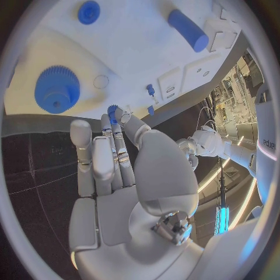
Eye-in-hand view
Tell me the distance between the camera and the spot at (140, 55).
~7.7 cm
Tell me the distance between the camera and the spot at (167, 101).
~27.6 cm
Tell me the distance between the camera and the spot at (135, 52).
~7.0 cm
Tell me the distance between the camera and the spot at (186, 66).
~11.8 cm
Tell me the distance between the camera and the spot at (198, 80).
~17.4 cm
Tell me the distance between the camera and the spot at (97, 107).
~14.6 cm
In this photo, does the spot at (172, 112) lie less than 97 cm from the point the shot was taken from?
Yes
